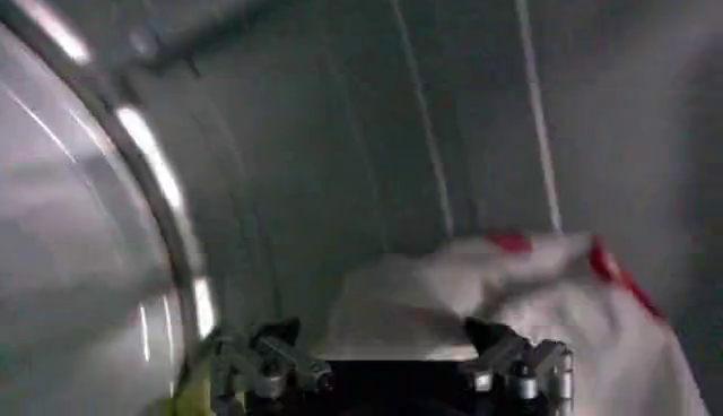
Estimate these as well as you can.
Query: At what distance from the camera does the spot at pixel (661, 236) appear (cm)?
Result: 27.6
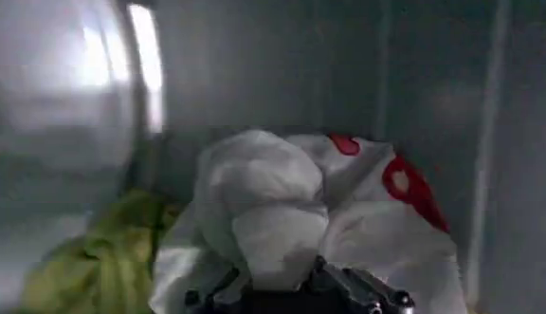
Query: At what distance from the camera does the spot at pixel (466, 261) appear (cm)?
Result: 25.0
